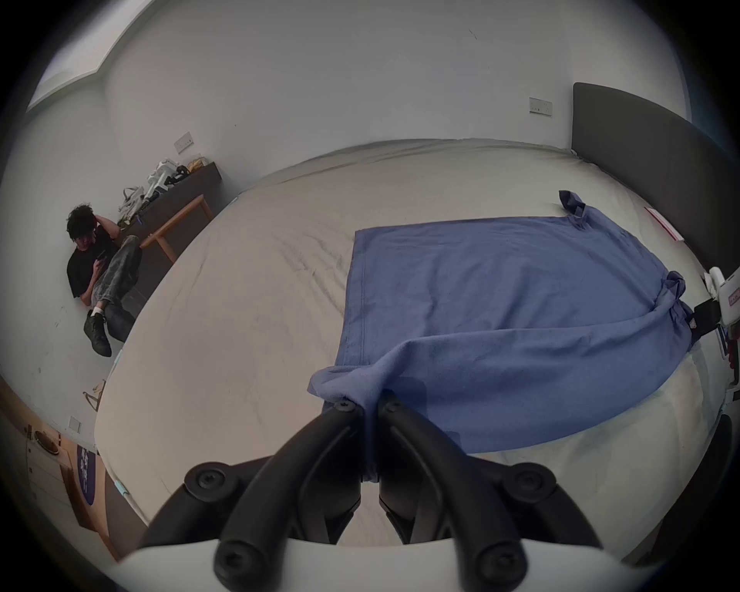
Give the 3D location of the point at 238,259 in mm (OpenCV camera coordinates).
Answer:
(-309, -88, 448)

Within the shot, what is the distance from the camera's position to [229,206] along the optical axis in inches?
33.14

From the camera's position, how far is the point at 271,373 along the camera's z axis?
23.8 centimetres

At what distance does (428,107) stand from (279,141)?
0.824 meters

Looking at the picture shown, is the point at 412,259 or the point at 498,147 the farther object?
the point at 498,147

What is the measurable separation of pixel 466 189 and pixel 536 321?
389 millimetres

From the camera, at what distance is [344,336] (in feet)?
0.837

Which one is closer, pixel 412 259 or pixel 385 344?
pixel 385 344

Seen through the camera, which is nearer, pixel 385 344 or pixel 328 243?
pixel 385 344

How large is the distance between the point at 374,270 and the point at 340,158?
0.857 m

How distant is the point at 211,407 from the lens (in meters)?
0.215

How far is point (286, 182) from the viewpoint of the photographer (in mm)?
823

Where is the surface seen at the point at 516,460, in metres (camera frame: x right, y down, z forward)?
(0.126, 0.141, 0.125)

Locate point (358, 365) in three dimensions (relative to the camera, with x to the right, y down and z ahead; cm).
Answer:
(-1.3, 7.4, 22.6)

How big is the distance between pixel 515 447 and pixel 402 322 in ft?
0.588

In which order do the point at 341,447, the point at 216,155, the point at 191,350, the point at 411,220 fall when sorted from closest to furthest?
the point at 341,447 → the point at 191,350 → the point at 411,220 → the point at 216,155

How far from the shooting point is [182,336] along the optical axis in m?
0.316

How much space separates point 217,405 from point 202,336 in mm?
148

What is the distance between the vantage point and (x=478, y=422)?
137 mm

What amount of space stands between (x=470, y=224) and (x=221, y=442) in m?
0.503

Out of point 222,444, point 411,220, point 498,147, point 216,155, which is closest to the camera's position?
point 222,444

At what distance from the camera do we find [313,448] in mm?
60

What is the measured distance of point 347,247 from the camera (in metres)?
0.378
